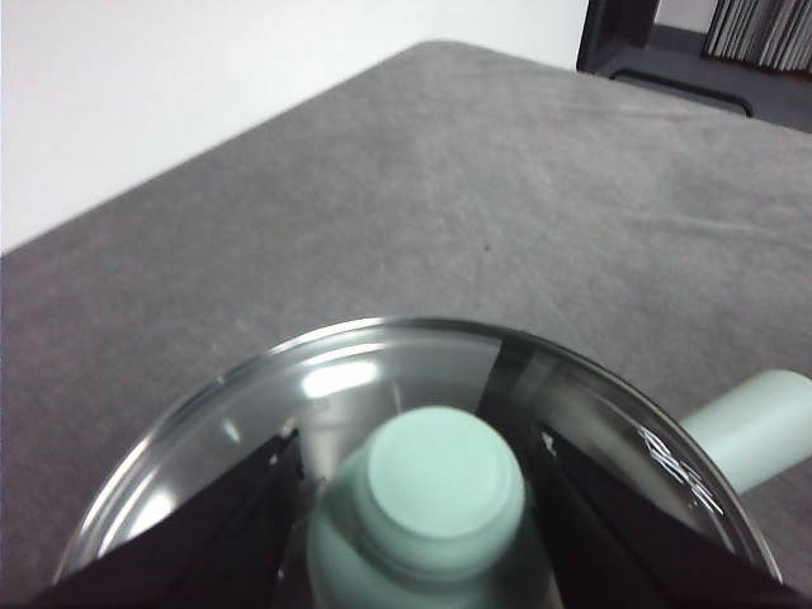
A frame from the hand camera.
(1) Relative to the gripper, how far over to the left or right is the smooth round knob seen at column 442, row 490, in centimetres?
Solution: 0.3 to the right
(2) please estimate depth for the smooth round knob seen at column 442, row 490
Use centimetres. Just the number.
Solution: 9.7
